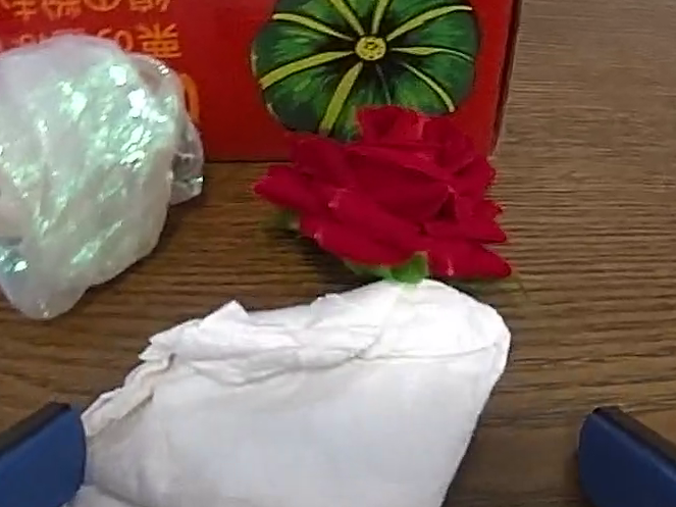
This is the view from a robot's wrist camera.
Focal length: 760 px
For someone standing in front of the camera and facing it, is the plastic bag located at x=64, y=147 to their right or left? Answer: Right
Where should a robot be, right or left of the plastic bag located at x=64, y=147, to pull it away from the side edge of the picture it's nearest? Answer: Right
